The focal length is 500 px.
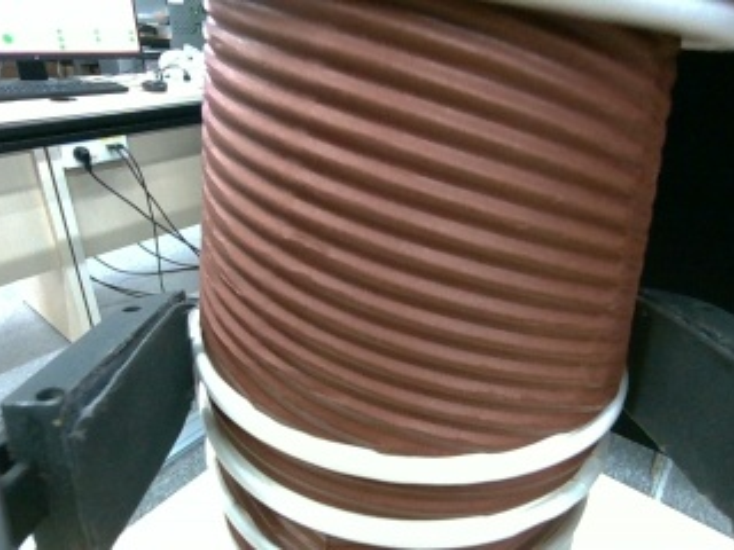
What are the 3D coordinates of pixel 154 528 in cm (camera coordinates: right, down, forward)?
(-15.1, 18.1, 35.2)

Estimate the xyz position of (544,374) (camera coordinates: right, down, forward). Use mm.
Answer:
(22, 12, 62)

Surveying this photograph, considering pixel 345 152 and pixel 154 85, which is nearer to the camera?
pixel 345 152

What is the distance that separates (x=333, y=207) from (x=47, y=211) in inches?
59.28

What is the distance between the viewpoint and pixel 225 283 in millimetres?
66

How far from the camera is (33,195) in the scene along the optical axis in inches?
49.68

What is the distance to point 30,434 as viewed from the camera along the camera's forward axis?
60 mm

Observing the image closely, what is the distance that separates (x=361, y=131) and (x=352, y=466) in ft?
0.131

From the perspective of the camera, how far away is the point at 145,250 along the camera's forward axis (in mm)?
2043

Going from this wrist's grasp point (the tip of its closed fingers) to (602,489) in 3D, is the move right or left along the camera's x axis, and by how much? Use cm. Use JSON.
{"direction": "right", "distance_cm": 17.4}

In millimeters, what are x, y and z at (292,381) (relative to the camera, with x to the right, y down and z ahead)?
(-9, 13, 62)

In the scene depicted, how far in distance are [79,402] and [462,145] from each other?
57mm

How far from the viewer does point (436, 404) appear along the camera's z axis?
0.195 feet

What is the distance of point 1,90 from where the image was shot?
1311 mm

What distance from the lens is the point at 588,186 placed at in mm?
55

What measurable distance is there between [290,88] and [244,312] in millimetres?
28

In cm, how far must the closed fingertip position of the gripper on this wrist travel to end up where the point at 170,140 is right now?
155.4

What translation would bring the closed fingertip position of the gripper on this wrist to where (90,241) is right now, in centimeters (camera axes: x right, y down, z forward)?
(-79.9, -10.3, 130.2)

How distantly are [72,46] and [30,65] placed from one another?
0.142 meters

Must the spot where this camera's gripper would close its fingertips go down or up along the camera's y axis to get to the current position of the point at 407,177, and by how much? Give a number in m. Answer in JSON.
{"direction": "up", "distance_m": 0.018}

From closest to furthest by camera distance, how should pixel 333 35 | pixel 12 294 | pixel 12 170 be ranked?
1. pixel 333 35
2. pixel 12 170
3. pixel 12 294

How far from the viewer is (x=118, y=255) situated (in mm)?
2002

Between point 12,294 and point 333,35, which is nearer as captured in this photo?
point 333,35

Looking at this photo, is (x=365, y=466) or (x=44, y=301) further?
(x=44, y=301)

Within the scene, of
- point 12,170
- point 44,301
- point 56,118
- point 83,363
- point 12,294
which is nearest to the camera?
point 83,363

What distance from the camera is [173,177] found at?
153.3 centimetres

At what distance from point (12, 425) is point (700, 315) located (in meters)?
0.101
